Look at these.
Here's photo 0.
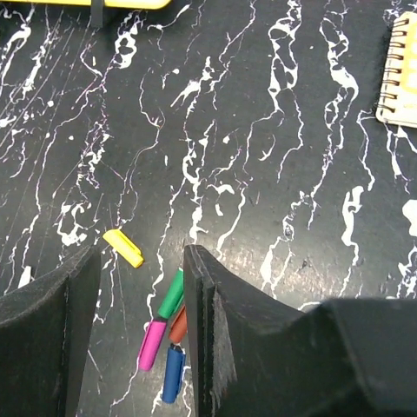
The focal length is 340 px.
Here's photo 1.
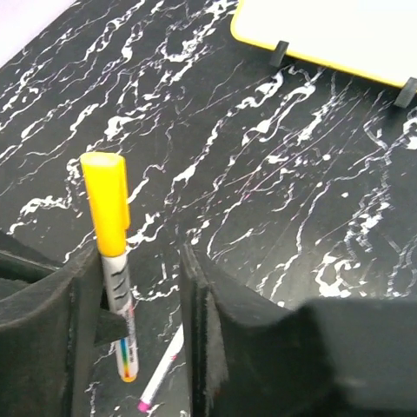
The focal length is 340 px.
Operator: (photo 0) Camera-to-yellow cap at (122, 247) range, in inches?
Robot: 12.0
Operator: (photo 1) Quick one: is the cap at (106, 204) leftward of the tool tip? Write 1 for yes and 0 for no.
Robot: 1
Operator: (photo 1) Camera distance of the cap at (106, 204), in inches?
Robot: 4.6
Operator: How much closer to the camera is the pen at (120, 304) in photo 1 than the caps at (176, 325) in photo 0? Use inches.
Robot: 5.3
